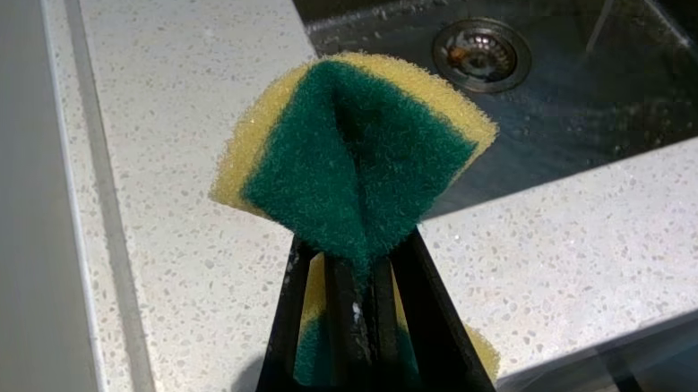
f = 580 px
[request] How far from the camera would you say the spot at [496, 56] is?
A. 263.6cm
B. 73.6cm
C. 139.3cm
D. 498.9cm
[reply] B.
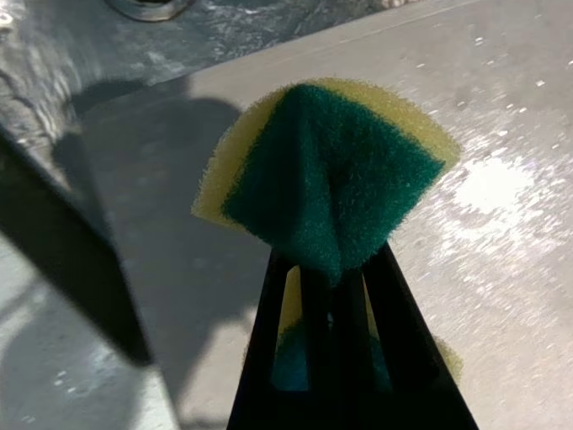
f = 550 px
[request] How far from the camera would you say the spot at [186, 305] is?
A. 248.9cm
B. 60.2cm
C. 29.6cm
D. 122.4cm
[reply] C.
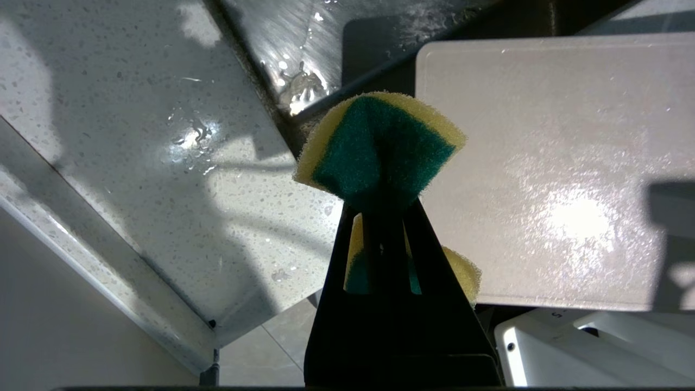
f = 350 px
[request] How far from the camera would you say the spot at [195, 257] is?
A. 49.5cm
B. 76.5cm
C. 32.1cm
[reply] C.
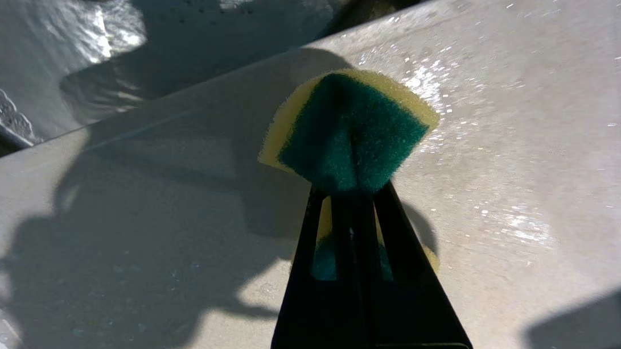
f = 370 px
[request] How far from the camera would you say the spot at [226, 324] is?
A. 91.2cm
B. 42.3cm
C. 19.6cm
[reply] C.
